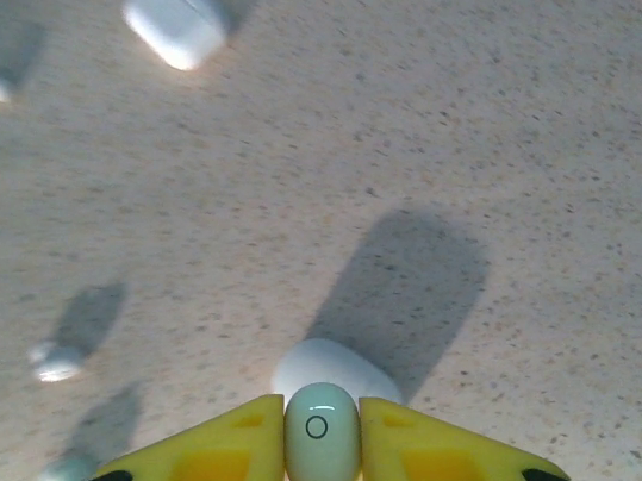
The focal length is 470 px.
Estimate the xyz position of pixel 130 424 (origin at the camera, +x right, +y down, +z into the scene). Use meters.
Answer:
(-0.093, 0.089, 0.223)

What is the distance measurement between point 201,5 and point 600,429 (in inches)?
11.43

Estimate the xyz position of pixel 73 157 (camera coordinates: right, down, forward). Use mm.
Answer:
(-140, -47, 262)

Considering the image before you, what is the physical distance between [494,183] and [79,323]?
225mm

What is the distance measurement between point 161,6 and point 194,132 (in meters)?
0.072

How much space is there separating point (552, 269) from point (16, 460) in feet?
0.911

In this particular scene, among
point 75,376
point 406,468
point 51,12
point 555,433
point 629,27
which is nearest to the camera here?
point 406,468

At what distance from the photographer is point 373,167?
0.246 m

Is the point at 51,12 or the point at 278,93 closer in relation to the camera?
the point at 278,93

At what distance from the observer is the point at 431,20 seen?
26.6 cm

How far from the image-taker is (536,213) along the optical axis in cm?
23.3

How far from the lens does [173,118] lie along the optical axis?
0.263 meters

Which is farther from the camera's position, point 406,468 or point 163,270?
point 163,270

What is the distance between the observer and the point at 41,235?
0.826ft

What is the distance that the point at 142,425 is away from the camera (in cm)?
22.2

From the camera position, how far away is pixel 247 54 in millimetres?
270

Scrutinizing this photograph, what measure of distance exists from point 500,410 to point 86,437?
0.649 feet

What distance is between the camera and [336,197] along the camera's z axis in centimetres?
24.4

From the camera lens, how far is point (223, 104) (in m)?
0.263

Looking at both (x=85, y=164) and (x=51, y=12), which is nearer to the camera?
(x=85, y=164)

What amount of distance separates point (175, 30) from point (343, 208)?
134 millimetres

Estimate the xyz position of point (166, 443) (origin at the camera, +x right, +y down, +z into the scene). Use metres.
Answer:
(-0.024, 0.032, 0.071)

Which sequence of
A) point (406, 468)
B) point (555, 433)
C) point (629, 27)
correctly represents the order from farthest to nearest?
1. point (629, 27)
2. point (555, 433)
3. point (406, 468)
